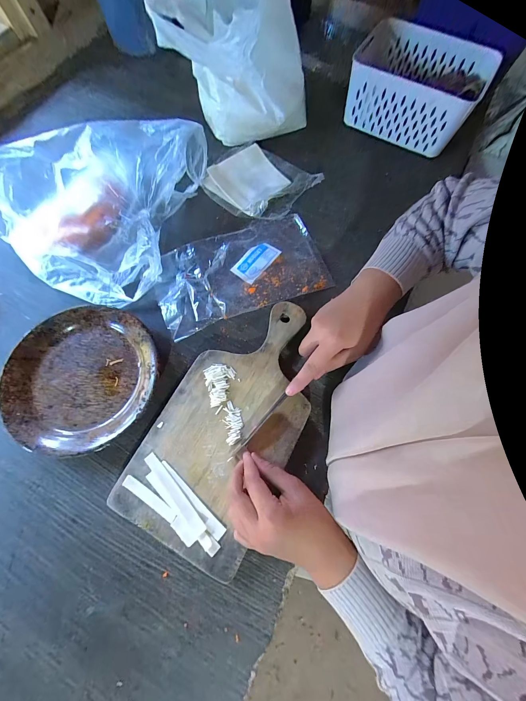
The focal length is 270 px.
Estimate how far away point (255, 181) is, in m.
0.45
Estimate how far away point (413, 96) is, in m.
0.44
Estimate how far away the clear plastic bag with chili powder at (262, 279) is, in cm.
40.4
